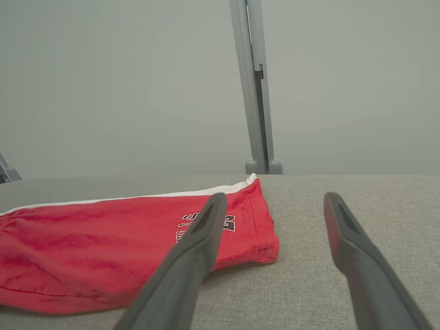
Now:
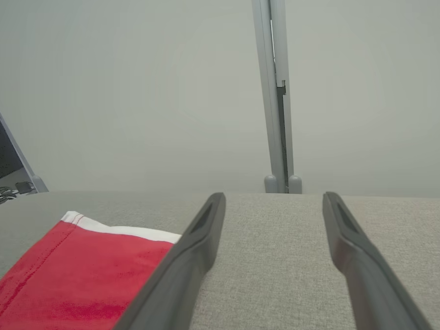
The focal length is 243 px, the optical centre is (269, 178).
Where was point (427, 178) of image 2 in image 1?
[400, 160]
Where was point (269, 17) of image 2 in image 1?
[245, 4]
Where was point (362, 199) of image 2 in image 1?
[334, 176]
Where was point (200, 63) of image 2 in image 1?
[176, 47]
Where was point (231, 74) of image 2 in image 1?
[208, 58]
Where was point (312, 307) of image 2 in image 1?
[280, 268]
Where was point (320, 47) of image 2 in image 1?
[296, 31]
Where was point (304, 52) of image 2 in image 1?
[280, 35]
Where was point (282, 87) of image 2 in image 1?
[259, 71]
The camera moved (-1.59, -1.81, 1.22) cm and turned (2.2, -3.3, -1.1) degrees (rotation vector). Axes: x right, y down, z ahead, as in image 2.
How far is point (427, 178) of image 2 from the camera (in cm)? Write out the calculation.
Match in image 1: (400, 160)
Lens distortion: small
Corrected for the turn = (400, 160) rotated by (-2.2, 3.3, 1.1) degrees = (419, 172)
Shift in x = 419 - 427 = -8 px, too small to triangulate
Depth ~ 62.5 cm
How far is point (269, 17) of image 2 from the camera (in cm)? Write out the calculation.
Match in image 1: (245, 4)
Lens distortion: small
Corrected for the turn = (245, 4) rotated by (-2.2, 3.3, 1.1) degrees = (263, 18)
Shift in x = 263 - 269 = -6 px, too small to triangulate
Depth ~ 54.2 cm
